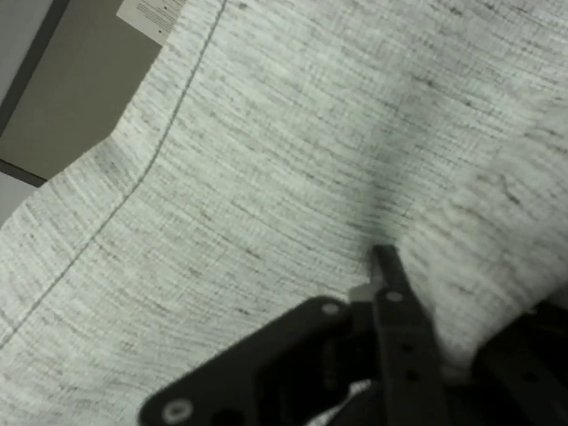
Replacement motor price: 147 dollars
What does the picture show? A black gripper is pinching a light grey, flecked piece of fabric with a stitched seam, seen up close.
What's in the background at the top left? A plain grey-brown surface with dark edges
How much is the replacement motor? The replacement motor costs 147 dollars.
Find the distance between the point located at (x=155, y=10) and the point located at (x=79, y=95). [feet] About 1.3ft, straight-line.
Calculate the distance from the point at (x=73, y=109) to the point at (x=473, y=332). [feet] That's roughly 5.8ft.
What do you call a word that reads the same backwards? A palindrome
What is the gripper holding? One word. Fabric
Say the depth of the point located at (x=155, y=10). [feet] It's 5.2ft away.
